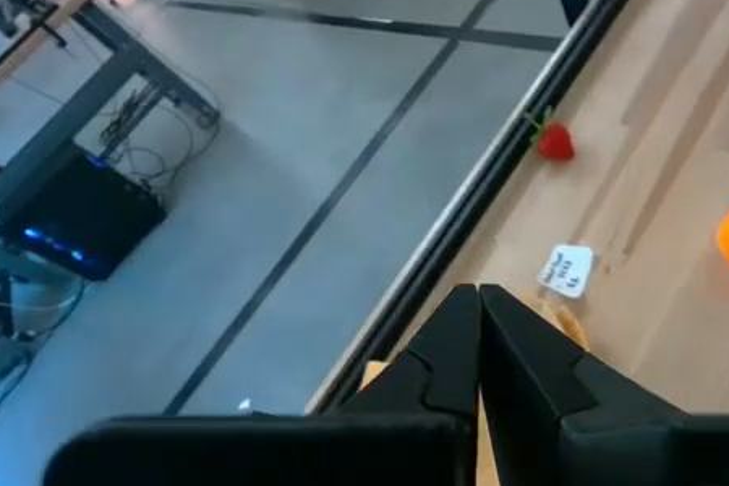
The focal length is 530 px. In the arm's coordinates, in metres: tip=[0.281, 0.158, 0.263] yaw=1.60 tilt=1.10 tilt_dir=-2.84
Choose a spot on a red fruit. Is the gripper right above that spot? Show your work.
Red fruit: at (554, 148)
Going straight down, the gripper lands: below the image
Error right in the image: about -0.023 m
Error up in the image: about 0.293 m
Image right, in the arm's axes = (cos(yaw), sin(yaw)) = (cos(1.60), sin(1.60)) = (-0.029, 1.000)
Image up, in the arm's axes = (-sin(yaw), cos(yaw)) = (-1.000, -0.029)
Move = error right * image right + error up * image up = -0.023 * (-0.029, 1.000) + 0.293 * (-1.000, -0.029) = (-0.292, -0.031) m
New position = tip + move = (0.281, 0.158) + (-0.292, -0.031) = (-0.011, 0.127) m
Length of the move = sqrt((-0.292)^2 + (-0.031)^2) = 0.294 m
Lined up (within 0.02 m)? 0.294 >= 0.02, so no
